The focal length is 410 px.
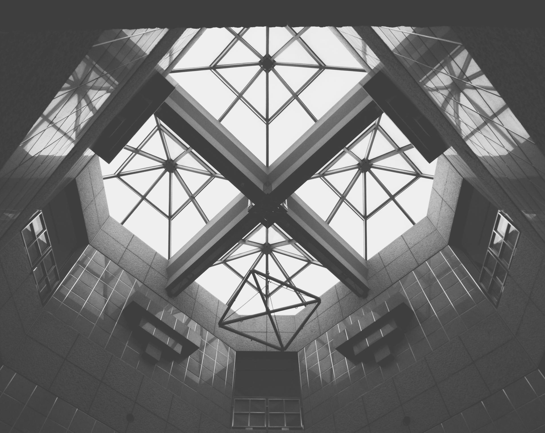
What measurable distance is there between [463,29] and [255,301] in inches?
952

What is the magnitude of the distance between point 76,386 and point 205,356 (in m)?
7.99

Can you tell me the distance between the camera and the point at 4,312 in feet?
48.1

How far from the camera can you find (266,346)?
25766mm

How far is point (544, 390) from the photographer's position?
1437 cm

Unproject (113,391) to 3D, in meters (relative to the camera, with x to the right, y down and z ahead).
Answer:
(-6.78, 7.47, 17.55)

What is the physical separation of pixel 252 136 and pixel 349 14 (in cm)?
1917

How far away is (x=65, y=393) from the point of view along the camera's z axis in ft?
52.4

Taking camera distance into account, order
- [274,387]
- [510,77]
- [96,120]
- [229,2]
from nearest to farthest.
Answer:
[229,2] < [510,77] < [96,120] < [274,387]

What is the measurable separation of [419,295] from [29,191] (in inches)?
713

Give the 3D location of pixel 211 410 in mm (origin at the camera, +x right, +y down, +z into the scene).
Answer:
(-3066, 9770, 20766)

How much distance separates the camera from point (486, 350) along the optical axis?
16734mm

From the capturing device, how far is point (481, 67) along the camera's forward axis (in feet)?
22.6

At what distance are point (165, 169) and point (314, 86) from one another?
968cm

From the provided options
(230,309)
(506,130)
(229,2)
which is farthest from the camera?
(230,309)

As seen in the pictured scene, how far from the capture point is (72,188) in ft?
63.8

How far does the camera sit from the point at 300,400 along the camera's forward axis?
2242cm

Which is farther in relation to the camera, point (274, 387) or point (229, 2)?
point (274, 387)

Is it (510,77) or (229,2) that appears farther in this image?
(510,77)

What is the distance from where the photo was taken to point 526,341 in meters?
15.3

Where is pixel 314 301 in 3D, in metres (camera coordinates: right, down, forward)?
(2.15, 4.34, 21.05)

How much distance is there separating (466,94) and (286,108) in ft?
46.2

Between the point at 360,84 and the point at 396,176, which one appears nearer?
the point at 360,84
